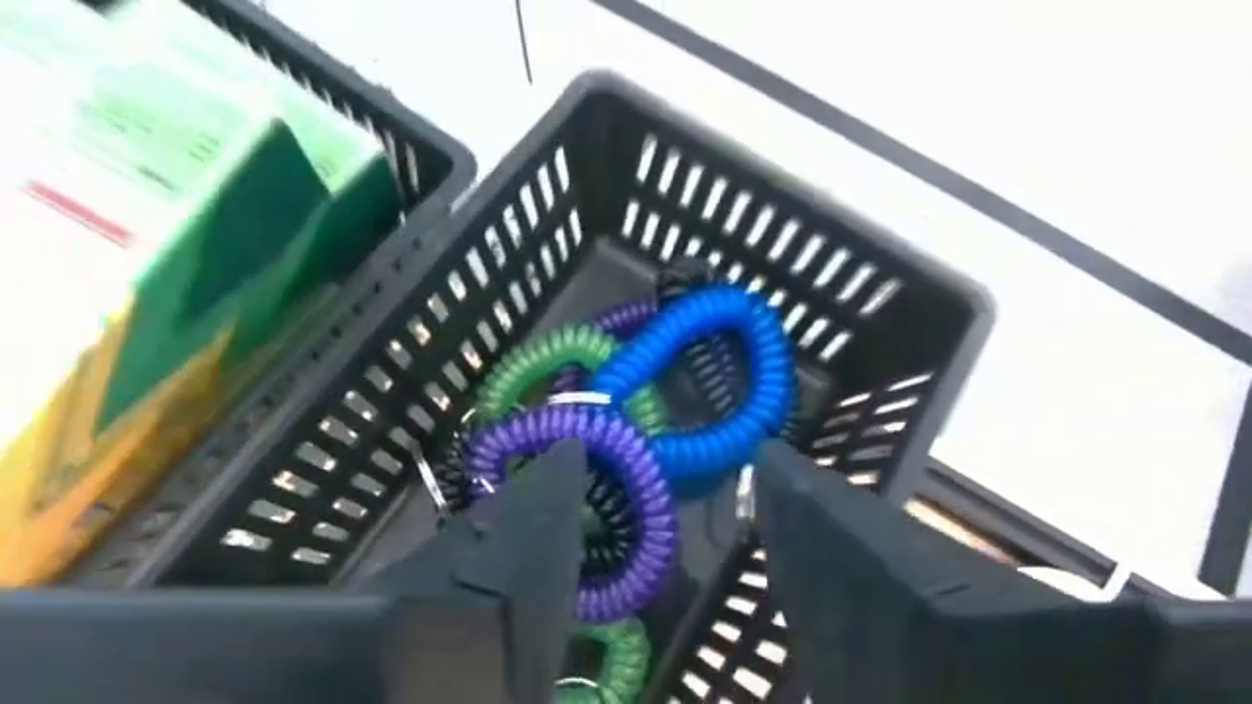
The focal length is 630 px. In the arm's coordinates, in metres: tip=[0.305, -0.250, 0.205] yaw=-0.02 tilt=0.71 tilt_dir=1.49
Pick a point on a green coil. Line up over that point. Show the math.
Green coil: pixel (538, 372)
Where the gripper would land: (661, 490)
Error right in the picture ≈ -0.030 m
Error up in the picture ≈ 0.032 m
Picture right, in the arm's axes = (cos(yaw), sin(yaw)) = (cos(-0.02), sin(-0.02)) = (1.000, -0.020)
Picture up, in the arm's axes = (-sin(yaw), cos(yaw)) = (0.020, 1.000)
Move = error right × picture right + error up × picture up = -0.030 × (1.000, -0.020) + 0.032 × (0.020, 1.000) = (-0.029, 0.033) m
Target = tip + move = (0.305, -0.250) + (-0.029, 0.033) = (0.276, -0.217) m
Distance to move = √((-0.029)² + 0.033²) = 0.044 m
Lined up before moving (within 0.02 m)? 0.044 ≥ 0.02, so no
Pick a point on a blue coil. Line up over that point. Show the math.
Blue coil: pixel (715, 372)
Where the gripper would land: (661, 490)
Error right in the picture ≈ 0.016 m
Error up in the picture ≈ 0.031 m
Picture right, in the arm's axes = (cos(yaw), sin(yaw)) = (cos(-0.02), sin(-0.02)) = (1.000, -0.020)
Picture up, in the arm's axes = (-sin(yaw), cos(yaw)) = (0.020, 1.000)
Move = error right × picture right + error up × picture up = 0.016 × (1.000, -0.020) + 0.031 × (0.020, 1.000) = (0.017, 0.031) m
Target = tip + move = (0.305, -0.250) + (0.017, 0.031) = (0.322, -0.219) m
Distance to move = √(0.017² + 0.031²) = 0.035 m
Lined up before moving (within 0.02 m)? 0.035 ≥ 0.02, so no
